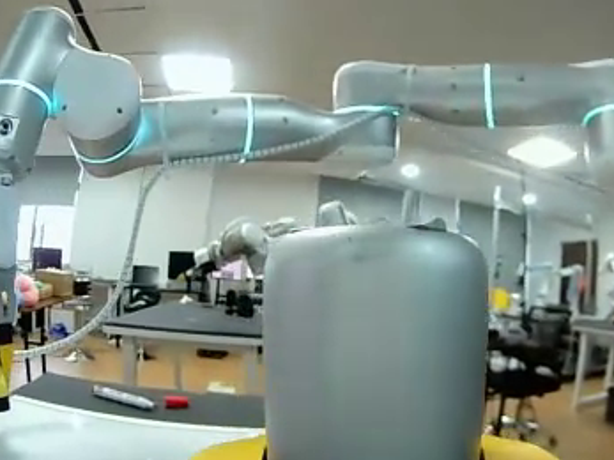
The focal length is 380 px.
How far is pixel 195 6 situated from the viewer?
6.994 feet

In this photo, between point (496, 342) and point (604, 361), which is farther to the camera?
point (604, 361)

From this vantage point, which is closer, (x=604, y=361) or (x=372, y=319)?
(x=372, y=319)

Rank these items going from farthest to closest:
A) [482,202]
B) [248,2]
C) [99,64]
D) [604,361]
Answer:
[482,202]
[604,361]
[248,2]
[99,64]

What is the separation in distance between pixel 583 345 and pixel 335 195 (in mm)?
3343

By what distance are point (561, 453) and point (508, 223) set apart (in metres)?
3.57

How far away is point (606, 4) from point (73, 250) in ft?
18.93

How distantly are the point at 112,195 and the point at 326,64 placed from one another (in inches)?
126.69

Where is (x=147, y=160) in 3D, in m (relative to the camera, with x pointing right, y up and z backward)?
(-0.211, 0.095, -0.456)

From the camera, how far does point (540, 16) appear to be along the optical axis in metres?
1.73

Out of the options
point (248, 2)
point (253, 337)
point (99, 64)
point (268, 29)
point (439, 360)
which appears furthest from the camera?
point (268, 29)

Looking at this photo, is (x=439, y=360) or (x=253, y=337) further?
(x=253, y=337)

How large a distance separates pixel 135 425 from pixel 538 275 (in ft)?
17.20

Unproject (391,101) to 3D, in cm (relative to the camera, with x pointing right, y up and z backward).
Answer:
(11.7, 19.0, -51.8)

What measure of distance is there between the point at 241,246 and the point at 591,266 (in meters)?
4.85

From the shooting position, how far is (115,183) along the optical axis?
4.45 meters

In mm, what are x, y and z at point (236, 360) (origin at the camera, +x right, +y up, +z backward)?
(-816, -1392, -3904)

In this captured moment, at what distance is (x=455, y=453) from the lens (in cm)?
6.2

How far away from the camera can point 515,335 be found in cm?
178.3

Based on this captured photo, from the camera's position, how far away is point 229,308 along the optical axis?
6.592 ft

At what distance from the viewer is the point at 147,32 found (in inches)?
93.67

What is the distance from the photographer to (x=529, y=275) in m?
4.35

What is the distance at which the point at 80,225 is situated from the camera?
431.7 centimetres
